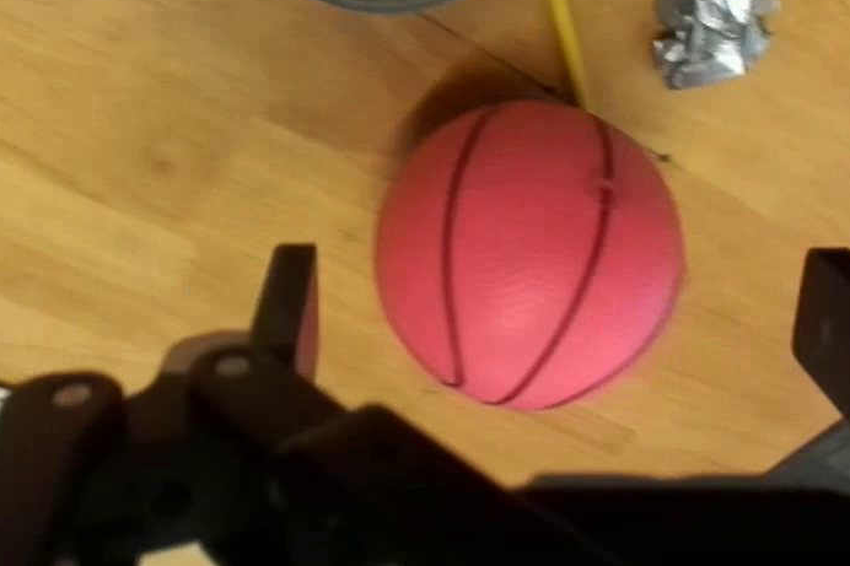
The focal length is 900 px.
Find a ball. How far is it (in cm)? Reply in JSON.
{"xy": [531, 230], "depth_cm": 29.9}
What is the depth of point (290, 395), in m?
0.109
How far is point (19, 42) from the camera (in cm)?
35.2
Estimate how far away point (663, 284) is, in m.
0.311
